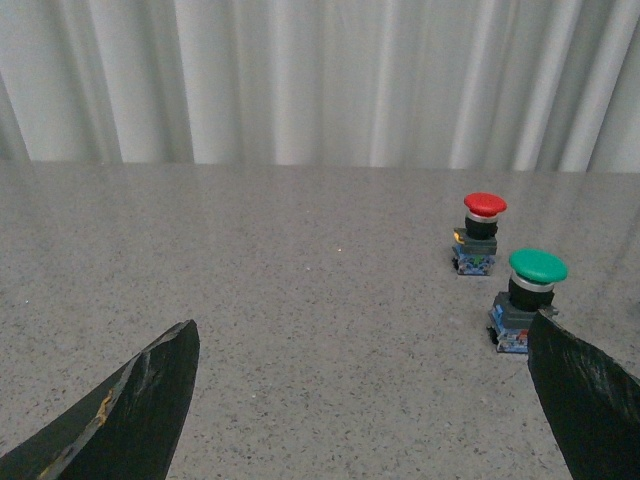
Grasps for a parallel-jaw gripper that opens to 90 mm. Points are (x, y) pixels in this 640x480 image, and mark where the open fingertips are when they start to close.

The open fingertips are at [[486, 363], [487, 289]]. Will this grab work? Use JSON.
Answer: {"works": false, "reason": "finger_hits_object"}

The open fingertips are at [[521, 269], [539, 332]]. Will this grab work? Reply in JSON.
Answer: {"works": true}

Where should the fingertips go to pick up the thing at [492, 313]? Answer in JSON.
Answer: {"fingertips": [[484, 291], [570, 299]]}

